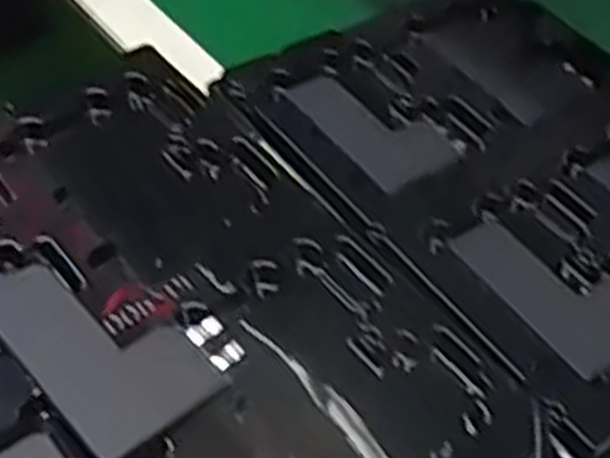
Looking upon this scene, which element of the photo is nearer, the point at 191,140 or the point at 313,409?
the point at 313,409

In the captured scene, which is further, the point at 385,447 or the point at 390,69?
the point at 390,69

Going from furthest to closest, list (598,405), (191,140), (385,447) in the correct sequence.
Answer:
(191,140) > (598,405) > (385,447)

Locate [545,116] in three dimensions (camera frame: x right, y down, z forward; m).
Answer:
(0.134, -0.063, 0.544)

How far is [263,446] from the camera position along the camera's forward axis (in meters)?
0.360

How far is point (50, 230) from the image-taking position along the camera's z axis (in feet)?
1.398

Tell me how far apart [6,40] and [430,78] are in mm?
261

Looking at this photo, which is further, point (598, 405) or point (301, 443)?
point (598, 405)

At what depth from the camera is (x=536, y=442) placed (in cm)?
36.5

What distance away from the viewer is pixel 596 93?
55.9 cm

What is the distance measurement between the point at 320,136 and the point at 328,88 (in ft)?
0.148

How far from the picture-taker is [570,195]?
1.643 ft

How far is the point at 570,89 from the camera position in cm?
56.3

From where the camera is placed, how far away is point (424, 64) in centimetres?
57.5

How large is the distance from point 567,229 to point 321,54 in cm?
17.9

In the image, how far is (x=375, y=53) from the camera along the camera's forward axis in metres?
0.575

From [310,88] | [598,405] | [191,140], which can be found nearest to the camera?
[598,405]

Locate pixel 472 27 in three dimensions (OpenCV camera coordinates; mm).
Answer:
(102, -123, 594)

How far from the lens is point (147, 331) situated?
1.272 feet

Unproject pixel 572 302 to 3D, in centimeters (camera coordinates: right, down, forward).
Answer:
(12.6, 3.4, 46.1)

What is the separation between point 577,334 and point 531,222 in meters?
0.069

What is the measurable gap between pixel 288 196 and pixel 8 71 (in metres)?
0.262

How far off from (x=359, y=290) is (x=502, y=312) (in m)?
0.078
